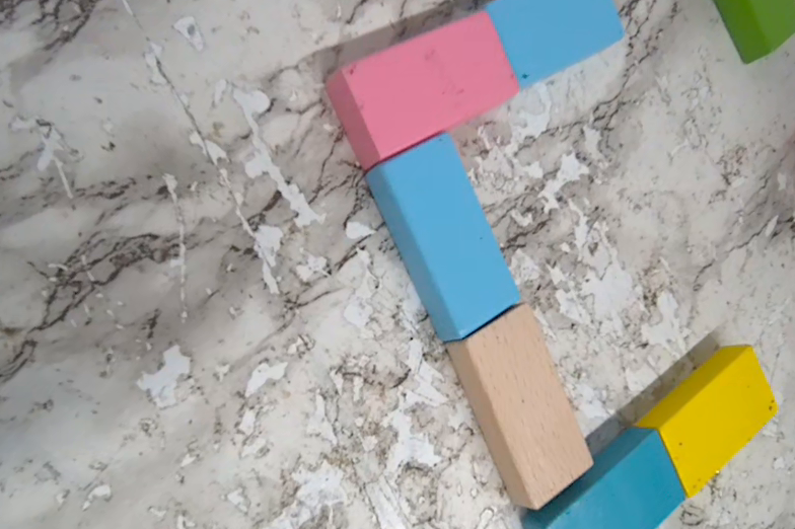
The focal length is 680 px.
Measure longest side of the light blue block at (426, 197). [centimetres]
5.8 cm

How wide is the light blue block at (426, 197) from the gripper's point of view? [centimetres]
3.1 cm

Camera-to-light blue block at (426, 197) range? [centimetres]
21.9 cm

